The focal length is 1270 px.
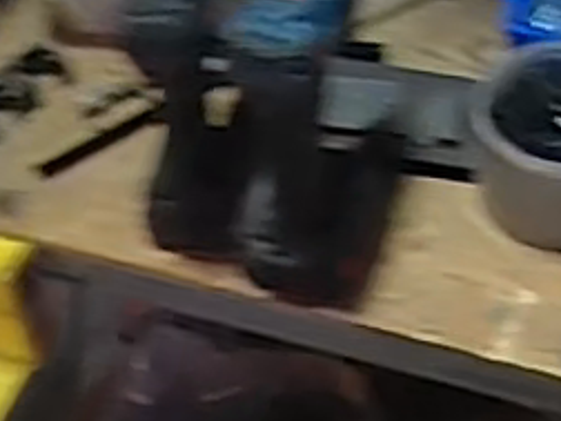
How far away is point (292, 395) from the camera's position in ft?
4.287

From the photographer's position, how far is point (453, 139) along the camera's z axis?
2.915 ft

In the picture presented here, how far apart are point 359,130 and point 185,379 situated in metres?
0.486

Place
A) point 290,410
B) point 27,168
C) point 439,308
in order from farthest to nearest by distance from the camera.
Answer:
point 290,410 → point 27,168 → point 439,308

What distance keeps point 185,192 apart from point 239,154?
47 millimetres

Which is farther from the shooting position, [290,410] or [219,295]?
[290,410]

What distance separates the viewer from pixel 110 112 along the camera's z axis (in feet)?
3.151

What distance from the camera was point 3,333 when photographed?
92.4cm

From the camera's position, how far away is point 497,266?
2.764ft

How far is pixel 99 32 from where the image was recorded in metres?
0.995

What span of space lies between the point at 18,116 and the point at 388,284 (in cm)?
29.9

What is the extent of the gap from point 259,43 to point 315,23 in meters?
0.032

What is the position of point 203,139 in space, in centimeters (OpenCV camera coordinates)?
(-5.2, -4.9, 88.0)

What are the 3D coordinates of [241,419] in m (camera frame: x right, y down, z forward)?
(-0.040, 0.215, 1.310)

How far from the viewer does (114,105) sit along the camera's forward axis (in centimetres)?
96.3

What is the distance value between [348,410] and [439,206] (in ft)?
1.568

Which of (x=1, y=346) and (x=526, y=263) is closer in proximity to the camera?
(x=526, y=263)

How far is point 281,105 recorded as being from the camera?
2.898 ft

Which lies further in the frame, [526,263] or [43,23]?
[43,23]

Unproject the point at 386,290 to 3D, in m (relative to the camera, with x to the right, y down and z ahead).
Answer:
(0.070, 0.053, 0.833)

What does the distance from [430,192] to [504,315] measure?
4.41 inches

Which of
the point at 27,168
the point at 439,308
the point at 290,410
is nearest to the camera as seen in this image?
the point at 439,308

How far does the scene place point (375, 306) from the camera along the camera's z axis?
2.690ft
